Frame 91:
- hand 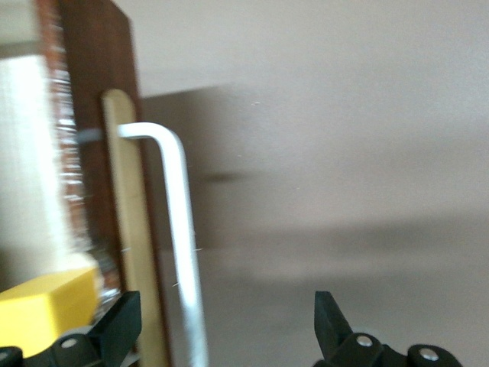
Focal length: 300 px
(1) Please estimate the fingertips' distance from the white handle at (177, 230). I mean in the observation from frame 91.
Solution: 1.9 in
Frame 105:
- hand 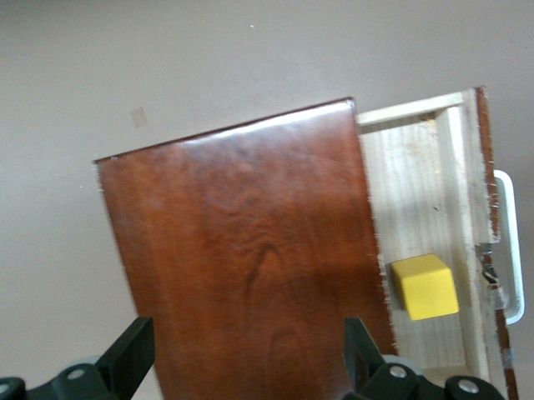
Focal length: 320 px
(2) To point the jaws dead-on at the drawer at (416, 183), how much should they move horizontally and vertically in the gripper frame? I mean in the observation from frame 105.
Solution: 7.1 in right; 2.6 in up
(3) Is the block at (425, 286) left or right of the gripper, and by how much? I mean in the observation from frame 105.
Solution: 6.6 in right
